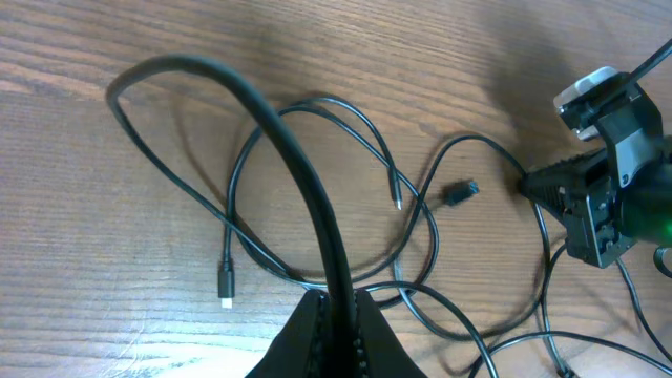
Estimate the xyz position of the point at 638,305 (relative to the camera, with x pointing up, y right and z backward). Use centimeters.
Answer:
(-12.6, 32.8, -36.9)

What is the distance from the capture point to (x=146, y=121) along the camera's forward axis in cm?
25.1

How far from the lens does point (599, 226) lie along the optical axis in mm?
244

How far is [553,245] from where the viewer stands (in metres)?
0.35

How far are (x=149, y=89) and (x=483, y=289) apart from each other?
330 millimetres

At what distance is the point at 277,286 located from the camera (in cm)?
26.3

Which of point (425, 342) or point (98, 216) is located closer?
point (98, 216)

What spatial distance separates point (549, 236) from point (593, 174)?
0.11 meters

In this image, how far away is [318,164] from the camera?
286mm

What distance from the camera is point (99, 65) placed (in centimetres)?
24.7

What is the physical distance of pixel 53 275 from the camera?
223 mm

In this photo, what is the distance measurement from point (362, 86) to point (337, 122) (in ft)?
0.14

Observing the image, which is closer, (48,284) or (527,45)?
(48,284)

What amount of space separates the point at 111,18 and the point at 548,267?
443 mm

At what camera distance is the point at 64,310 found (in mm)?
222

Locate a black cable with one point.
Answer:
(299, 167)

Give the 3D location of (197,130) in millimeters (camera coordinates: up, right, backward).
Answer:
(45, -108, -261)

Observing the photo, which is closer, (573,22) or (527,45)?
(527,45)
